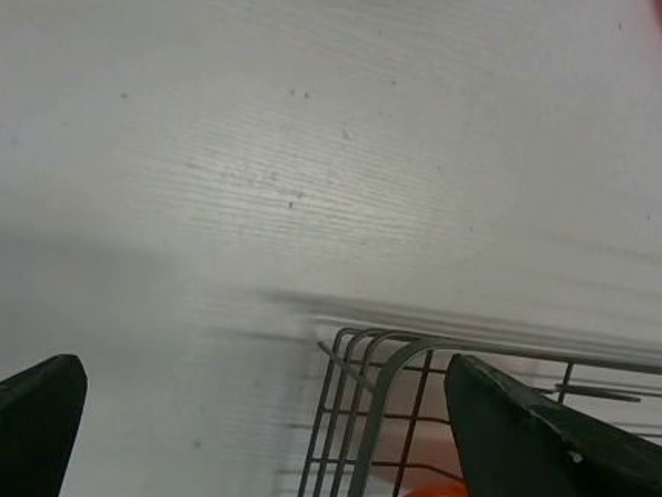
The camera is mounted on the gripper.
Give me the range from the camera to point (273,403). I need it in inches.
=> about 13.3 in
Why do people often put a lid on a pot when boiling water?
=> A lid keeps heat in, so the water boils faster.
What's the camera's distance to point (427,443)? I need it in inches.
=> about 14.8 in
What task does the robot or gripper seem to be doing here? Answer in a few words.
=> reaching toward a wire rack
Which is further off, point (519,354) or point (114,323)?
=> point (519,354)
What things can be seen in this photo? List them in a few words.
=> white surface, dark wire rack, gripper fingers, orange object
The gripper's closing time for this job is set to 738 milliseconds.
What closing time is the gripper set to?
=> The gripper's closing time is set to 738 milliseconds.
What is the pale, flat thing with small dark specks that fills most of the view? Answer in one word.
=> table
Need depth of the counter seen at (97,156) from the camera. I need it in inches.
=> about 11.2 in
